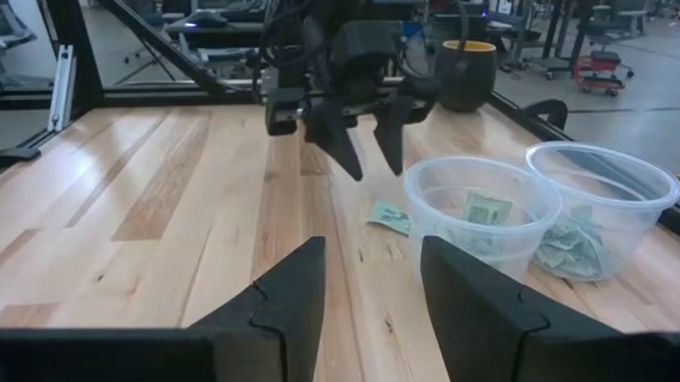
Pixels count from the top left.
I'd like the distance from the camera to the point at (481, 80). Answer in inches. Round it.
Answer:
Around 25 in.
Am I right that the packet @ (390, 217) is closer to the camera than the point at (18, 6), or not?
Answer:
Yep.
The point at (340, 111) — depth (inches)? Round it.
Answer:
Around 14 in.
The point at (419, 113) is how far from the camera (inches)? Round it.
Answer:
Around 17 in.
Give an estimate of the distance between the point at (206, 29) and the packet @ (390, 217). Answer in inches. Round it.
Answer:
Around 39 in.
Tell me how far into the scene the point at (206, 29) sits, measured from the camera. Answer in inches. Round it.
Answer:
Around 45 in.
